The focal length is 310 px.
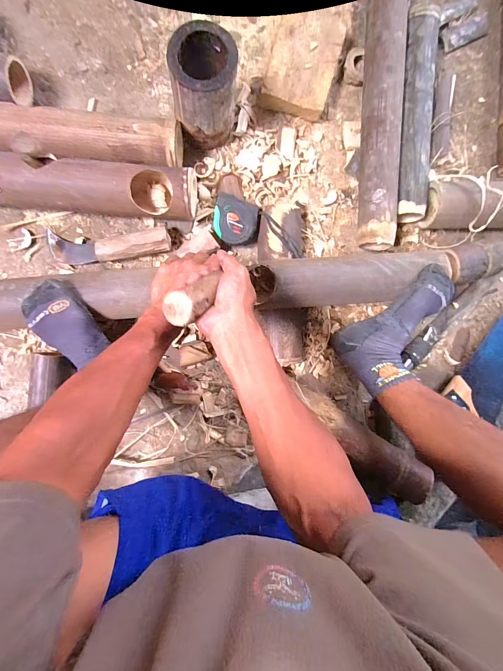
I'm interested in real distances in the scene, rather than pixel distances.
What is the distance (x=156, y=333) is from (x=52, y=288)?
0.625ft

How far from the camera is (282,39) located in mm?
520

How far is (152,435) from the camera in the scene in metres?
0.623

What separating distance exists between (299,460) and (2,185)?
58.6cm

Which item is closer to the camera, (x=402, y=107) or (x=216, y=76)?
(x=216, y=76)

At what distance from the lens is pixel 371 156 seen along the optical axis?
519mm

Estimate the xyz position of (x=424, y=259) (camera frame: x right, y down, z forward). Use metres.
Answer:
(0.281, -0.122, 0.503)

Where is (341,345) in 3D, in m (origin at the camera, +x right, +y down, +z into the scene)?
(0.168, 0.018, 0.581)

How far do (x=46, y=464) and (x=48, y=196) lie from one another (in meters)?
0.426

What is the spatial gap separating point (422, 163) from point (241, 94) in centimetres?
34.0

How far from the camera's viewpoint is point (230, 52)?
430mm

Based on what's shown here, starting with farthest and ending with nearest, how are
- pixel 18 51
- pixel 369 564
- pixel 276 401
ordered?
pixel 18 51 > pixel 276 401 > pixel 369 564

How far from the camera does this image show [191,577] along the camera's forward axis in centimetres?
23.7

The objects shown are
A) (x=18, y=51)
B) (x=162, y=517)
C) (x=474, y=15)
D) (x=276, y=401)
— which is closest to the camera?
(x=276, y=401)

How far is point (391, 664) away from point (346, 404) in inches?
18.16

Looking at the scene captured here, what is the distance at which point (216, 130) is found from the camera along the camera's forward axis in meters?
0.519

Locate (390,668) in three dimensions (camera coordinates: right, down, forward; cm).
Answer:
(6.9, 16.6, 15.6)

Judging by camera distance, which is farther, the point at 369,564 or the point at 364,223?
the point at 364,223

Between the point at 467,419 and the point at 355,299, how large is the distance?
0.224 metres

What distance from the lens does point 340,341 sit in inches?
22.98

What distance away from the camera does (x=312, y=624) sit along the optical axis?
0.597 ft

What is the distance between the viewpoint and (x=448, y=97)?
57.0 centimetres

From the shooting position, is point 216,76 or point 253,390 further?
point 216,76
